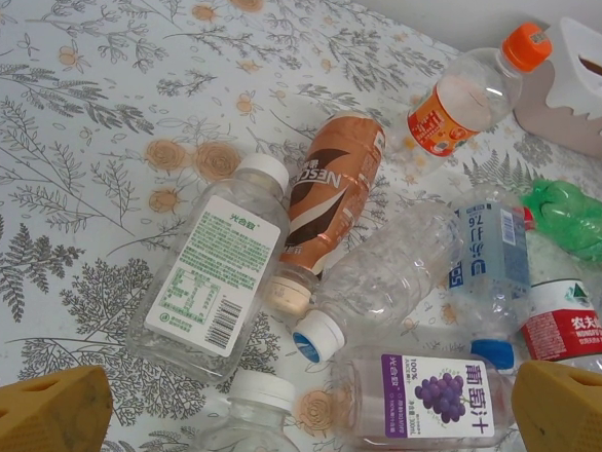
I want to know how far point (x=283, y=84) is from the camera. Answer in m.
0.390
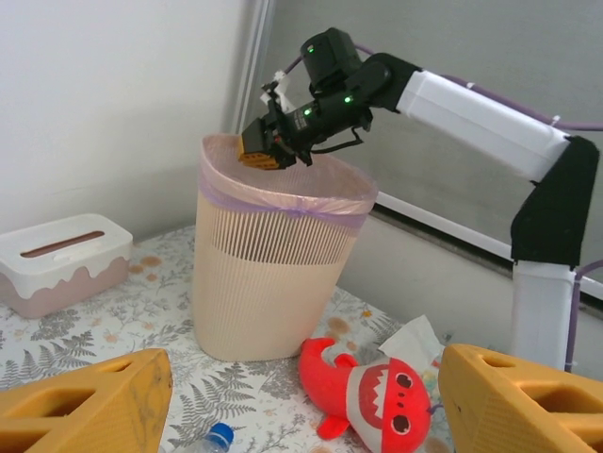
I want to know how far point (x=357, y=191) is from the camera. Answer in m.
0.579
